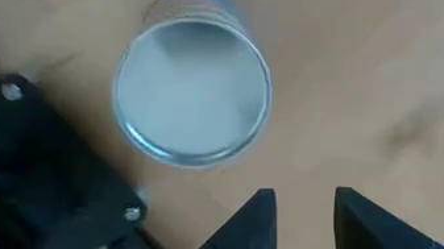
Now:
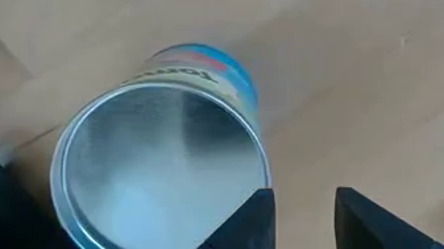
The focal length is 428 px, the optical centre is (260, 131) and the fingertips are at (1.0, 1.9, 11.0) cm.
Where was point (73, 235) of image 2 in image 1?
[126, 131]
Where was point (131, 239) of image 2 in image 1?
[164, 138]
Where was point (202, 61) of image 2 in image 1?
[210, 3]
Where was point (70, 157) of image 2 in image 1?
[124, 74]
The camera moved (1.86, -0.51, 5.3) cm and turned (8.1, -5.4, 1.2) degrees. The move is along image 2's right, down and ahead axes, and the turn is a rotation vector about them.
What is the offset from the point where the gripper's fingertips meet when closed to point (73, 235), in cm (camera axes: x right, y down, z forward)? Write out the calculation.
Same point in image 1: (126, 131)
Lens distortion: small
Corrected for the turn = (126, 131) rotated by (-8.1, 5.4, -1.2) degrees = (169, 194)
Parallax in x = 169 - 73 = 96 px
Pixels from centre = 169 - 260 = -91 px
Depth = (focal length * move right - pixels from centre * move ahead) / parallax = (428 * 1.86 - (-91) * 5.3) / 96 = (796.08 - (-482.3)) / 96 = 1278.38 / 96 = 13.3 cm
Right of the camera = (x - centre x) * depth / focal length = (73 - 260) * 13.3 / 428 = -5.8 cm
Down from the camera = (y - centre y) * depth / focal length = (235 - 131) * 13.3 / 428 = 3.2 cm
Offset = (right, down, depth) - fingertips = (-5.8, 3.2, 13.3) - (1.0, 1.9, 11.0) = (-6.8, 1.3, 2.3) cm
Is that point where the fingertips would close? no
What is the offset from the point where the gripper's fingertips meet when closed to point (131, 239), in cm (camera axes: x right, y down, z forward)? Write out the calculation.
Same point in image 1: (164, 138)
Lens distortion: small
Corrected for the turn = (164, 138) rotated by (-8.1, 5.4, -1.2) degrees = (206, 200)
Parallax in x = 206 - 131 = 75 px
Pixels from centre = 206 - 260 = -54 px
Depth = (focal length * move right - pixels from centre * move ahead) / parallax = (428 * 1.86 - (-54) * 5.3) / 75 = (796.08 - (-286.2)) / 75 = 1082.28 / 75 = 14.4 cm
Right of the camera = (x - centre x) * depth / focal length = (131 - 260) * 14.4 / 428 = -4.3 cm
Down from the camera = (y - centre y) * depth / focal length = (239 - 131) * 14.4 / 428 = 3.6 cm
Offset = (right, down, depth) - fingertips = (-4.3, 3.6, 14.4) - (1.0, 1.9, 11.0) = (-5.3, 1.7, 3.4) cm
Is that point where the fingertips would close? no
